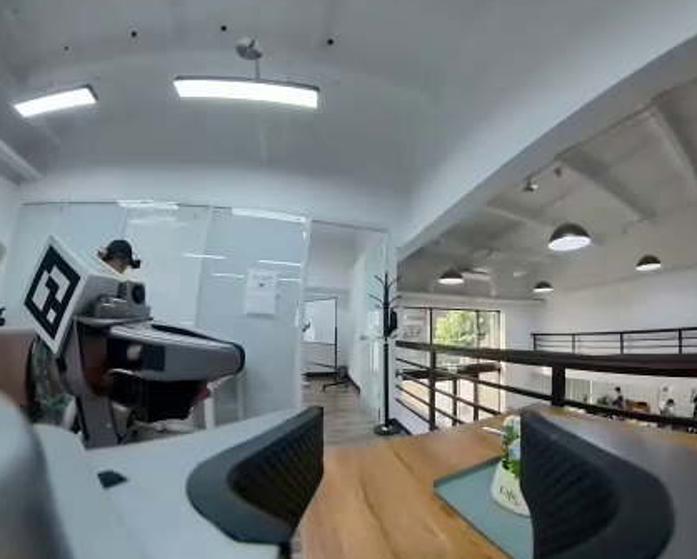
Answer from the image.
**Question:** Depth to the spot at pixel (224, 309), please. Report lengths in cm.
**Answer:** approximately 269.5 centimeters

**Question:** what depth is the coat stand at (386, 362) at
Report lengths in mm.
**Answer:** approximately 2695 millimeters

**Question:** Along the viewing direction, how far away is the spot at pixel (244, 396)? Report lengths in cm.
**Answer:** approximately 255.6 centimeters

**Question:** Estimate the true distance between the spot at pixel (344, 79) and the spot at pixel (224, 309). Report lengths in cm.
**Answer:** approximately 275.4 centimeters

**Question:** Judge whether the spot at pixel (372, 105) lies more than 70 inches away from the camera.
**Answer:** yes

